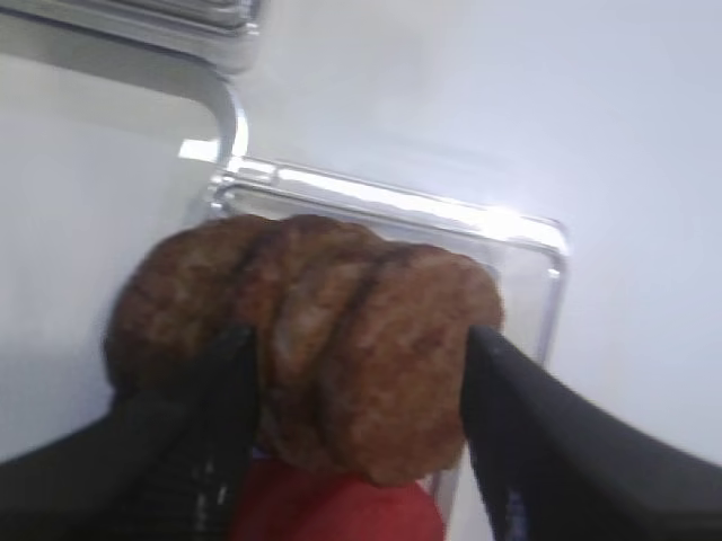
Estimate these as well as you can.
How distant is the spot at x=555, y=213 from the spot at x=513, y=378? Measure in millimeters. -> Roughly 177 mm.
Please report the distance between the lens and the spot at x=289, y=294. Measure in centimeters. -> Roughly 17.9 cm.
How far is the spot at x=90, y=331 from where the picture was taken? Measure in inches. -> Roughly 9.1 in.
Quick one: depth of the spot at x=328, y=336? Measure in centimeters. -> Roughly 17.7 cm.
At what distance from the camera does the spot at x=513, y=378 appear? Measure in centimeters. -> Roughly 9.2 cm.
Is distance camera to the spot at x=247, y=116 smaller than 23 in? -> Yep.
